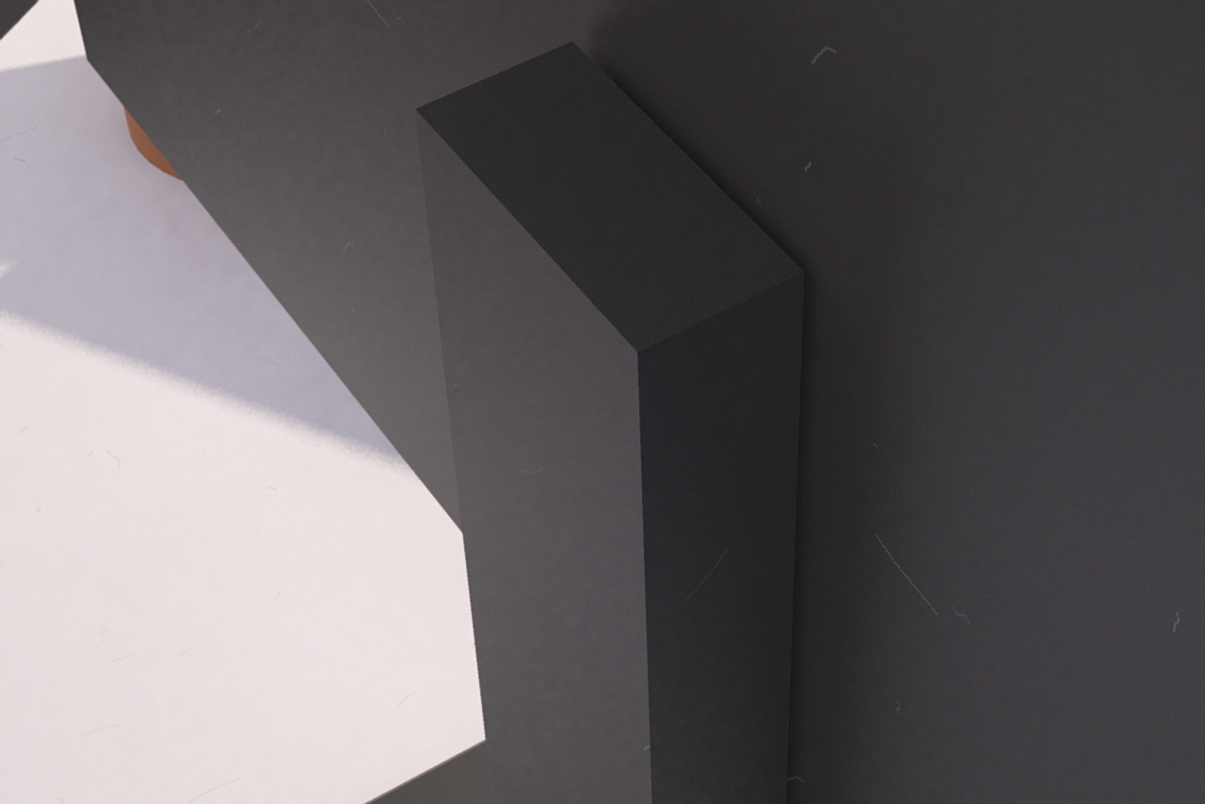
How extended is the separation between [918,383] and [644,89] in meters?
0.061

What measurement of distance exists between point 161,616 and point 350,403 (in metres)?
0.083

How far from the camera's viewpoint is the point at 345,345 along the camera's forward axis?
1.730 ft

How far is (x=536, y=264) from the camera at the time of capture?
0.337m

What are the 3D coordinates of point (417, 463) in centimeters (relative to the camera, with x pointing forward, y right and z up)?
(51.8, -3.7, -1.2)

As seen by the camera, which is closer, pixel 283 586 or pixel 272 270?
pixel 272 270

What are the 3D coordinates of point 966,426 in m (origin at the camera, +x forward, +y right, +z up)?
(0.311, 0.043, -0.003)

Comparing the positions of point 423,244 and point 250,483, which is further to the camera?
point 250,483

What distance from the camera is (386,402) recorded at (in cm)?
51.9

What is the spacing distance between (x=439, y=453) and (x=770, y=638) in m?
0.137

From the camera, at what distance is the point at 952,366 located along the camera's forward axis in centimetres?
30.8

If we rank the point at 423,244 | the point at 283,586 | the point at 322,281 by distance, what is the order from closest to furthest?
the point at 423,244 → the point at 322,281 → the point at 283,586

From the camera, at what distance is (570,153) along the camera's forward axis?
34.4 centimetres

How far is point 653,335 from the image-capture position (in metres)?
0.321

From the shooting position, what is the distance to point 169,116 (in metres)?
0.570

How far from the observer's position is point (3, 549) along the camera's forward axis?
2.190ft

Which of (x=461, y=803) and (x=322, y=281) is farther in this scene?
(x=461, y=803)

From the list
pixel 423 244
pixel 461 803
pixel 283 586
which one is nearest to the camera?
pixel 423 244

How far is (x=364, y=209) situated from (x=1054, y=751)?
0.648ft

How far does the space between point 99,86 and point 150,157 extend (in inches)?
1.62

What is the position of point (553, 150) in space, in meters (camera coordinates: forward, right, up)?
(0.345, -0.007, 0.033)

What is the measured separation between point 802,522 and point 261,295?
385 millimetres

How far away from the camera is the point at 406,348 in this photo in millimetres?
492
